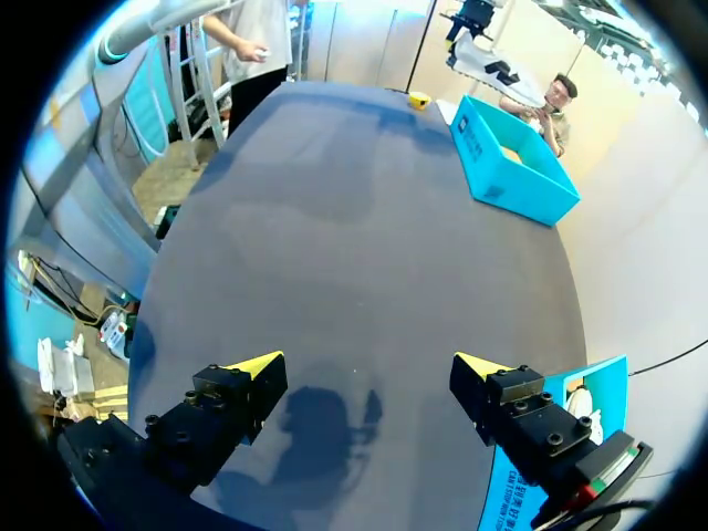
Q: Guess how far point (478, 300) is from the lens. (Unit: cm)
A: about 37.8 cm
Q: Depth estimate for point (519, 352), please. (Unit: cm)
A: about 34.7 cm
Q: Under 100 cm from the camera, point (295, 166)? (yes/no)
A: yes
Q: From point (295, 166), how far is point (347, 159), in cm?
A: about 11.7 cm
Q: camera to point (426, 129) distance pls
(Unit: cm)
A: about 60.6 cm
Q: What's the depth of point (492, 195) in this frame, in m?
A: about 0.469 m
